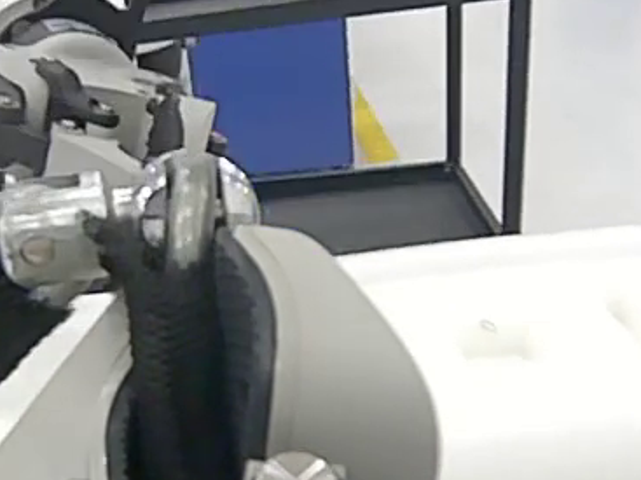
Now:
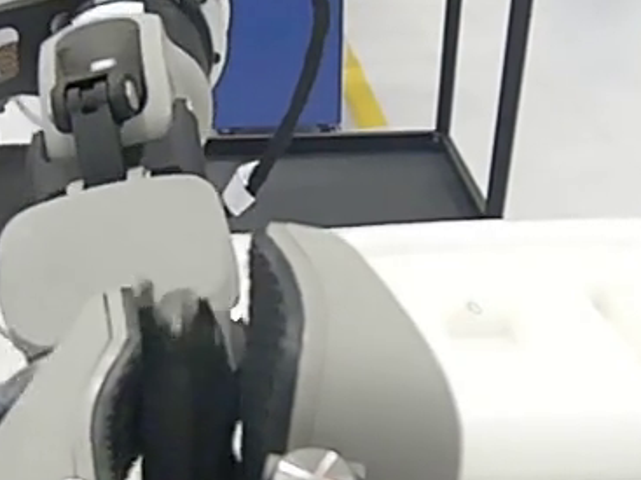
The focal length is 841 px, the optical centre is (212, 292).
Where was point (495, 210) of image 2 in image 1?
[508, 231]
